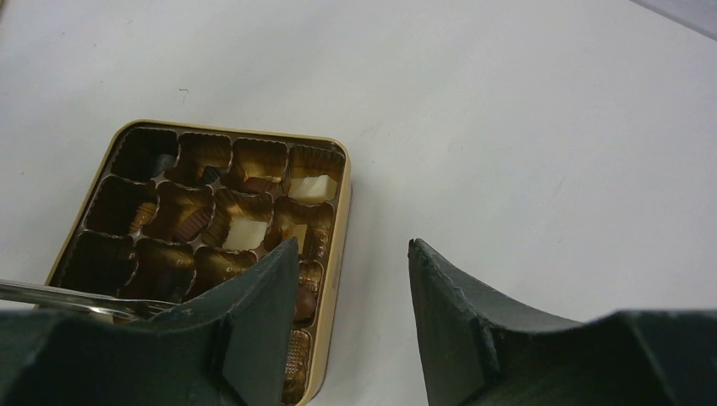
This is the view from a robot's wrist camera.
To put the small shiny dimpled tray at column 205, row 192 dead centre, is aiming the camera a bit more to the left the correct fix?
yes
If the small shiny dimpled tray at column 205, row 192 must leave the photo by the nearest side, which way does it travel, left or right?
left
